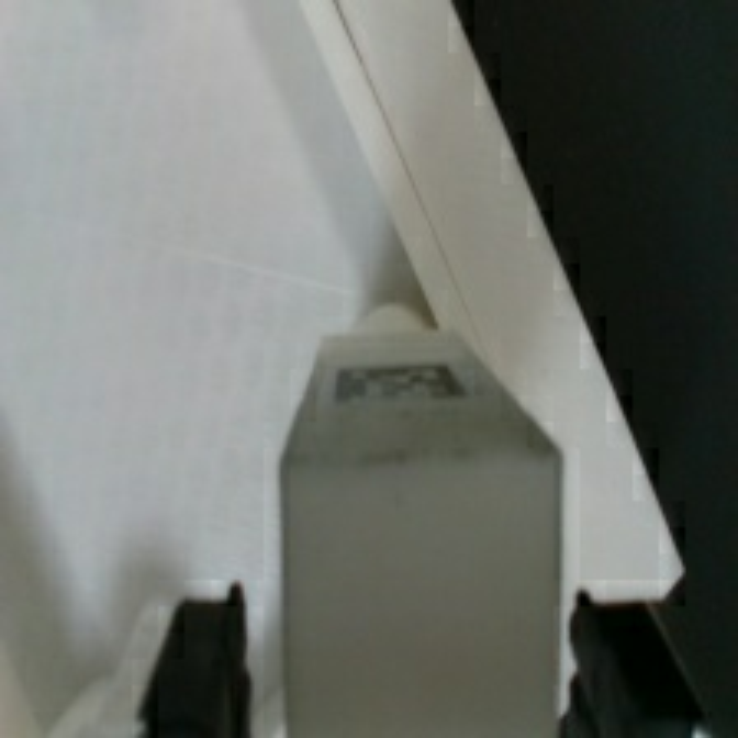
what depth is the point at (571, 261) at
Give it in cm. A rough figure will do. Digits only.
15

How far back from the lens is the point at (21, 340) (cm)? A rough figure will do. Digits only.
17

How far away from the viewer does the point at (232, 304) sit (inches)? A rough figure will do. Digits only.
6

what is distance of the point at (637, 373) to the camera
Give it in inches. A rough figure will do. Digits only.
6

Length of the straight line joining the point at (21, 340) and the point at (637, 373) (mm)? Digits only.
188

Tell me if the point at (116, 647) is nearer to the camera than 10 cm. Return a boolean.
false

